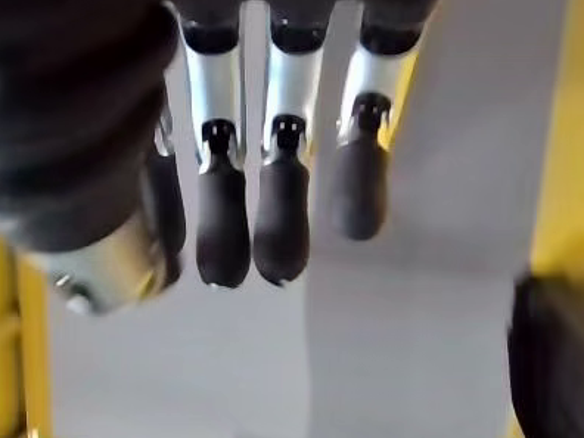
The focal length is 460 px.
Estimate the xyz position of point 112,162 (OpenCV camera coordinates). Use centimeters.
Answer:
(-3.2, -1.0, 8.1)

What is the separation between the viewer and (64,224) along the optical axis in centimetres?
8.5

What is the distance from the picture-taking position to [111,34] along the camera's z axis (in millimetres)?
65

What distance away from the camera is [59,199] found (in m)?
0.079

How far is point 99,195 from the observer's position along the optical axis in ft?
0.278

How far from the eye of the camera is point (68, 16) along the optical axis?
0.057 m

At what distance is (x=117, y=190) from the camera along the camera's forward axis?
8.8cm

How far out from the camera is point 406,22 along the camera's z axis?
0.396ft

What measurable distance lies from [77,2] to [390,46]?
0.397 ft

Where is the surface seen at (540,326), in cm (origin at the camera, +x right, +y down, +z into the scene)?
(16.0, 7.1, 33.0)

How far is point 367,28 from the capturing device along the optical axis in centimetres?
14.9

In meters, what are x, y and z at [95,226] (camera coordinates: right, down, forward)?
(-0.041, 0.002, 0.092)

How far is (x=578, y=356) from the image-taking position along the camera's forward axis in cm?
27.3
